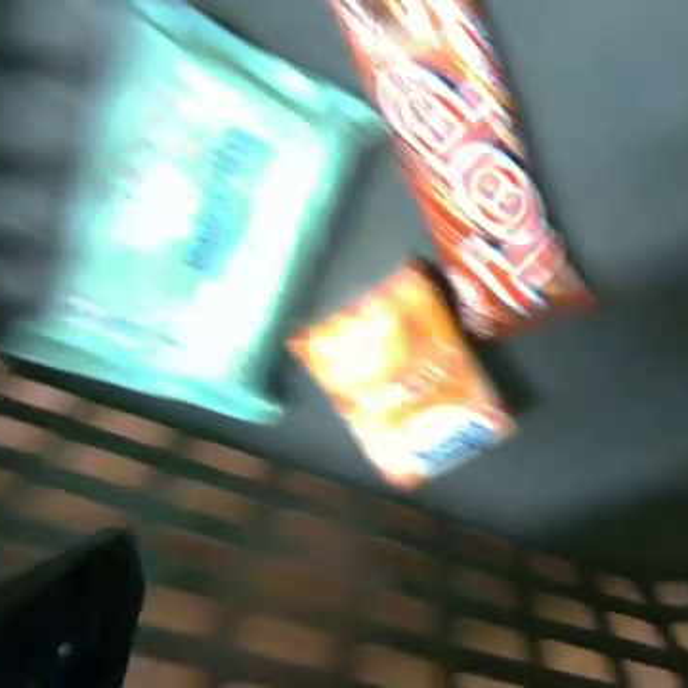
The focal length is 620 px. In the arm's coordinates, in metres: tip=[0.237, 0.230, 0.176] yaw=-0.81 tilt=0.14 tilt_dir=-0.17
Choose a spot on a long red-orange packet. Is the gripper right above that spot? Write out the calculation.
Long red-orange packet: pixel (461, 155)
Spot straight below the gripper: (389, 296)
Error right in the picture ≈ 0.026 m
Error up in the picture ≈ 0.049 m
Picture right, in the arm's axes = (cos(yaw), sin(yaw)) = (cos(-0.81), sin(-0.81)) = (0.689, -0.724)
Picture up, in the arm's axes = (-sin(yaw), cos(yaw)) = (0.724, 0.689)
Move = error right · picture right + error up · picture up = 0.026 · (0.689, -0.724) + 0.049 · (0.724, 0.689) = (0.053, 0.015) m
New position = tip + move = (0.237, 0.230) + (0.053, 0.015) = (0.290, 0.245) m
Length of the move = √(0.053² + 0.015²) = 0.055 m
Lined up (within 0.02 m)? 0.055 ≥ 0.02, so no
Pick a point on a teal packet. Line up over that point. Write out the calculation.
Teal packet: pixel (184, 211)
Spot straight below the gripper: (389, 296)
Error right in the picture ≈ -0.069 m
Error up in the picture ≈ 0.032 m
Picture right, in the arm's axes = (cos(yaw), sin(yaw)) = (cos(-0.81), sin(-0.81)) = (0.689, -0.724)
Picture up, in the arm's axes = (-sin(yaw), cos(yaw)) = (0.724, 0.689)
Move = error right · picture right + error up · picture up = -0.069 · (0.689, -0.724) + 0.032 · (0.724, 0.689) = (-0.024, 0.072) m
New position = tip + move = (0.237, 0.230) + (-0.024, 0.072) = (0.213, 0.302) m
Length of the move = √((-0.024)² + 0.072²) = 0.076 m
Already lined up (within 0.02 m)? 0.076 ≥ 0.02, so no
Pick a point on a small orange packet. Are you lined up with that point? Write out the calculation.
Small orange packet: pixel (400, 373)
Spot straight below the gripper: (389, 296)
Error right in the picture ≈ 0.003 m
Error up in the picture ≈ -0.028 m
Picture right, in the arm's axes = (cos(yaw), sin(yaw)) = (cos(-0.81), sin(-0.81)) = (0.689, -0.724)
Picture up, in the arm's axes = (-sin(yaw), cos(yaw)) = (0.724, 0.689)
Move = error right · picture right + error up · picture up = 0.003 · (0.689, -0.724) + (-0.028) · (0.724, 0.689) = (-0.018, -0.021) m
New position = tip + move = (0.237, 0.230) + (-0.018, -0.021) = (0.219, 0.209) m
Length of the move = √((-0.018)² + (-0.021)²) = 0.028 m
Lined up (within 0.02 m)? 0.028 ≥ 0.02, so no
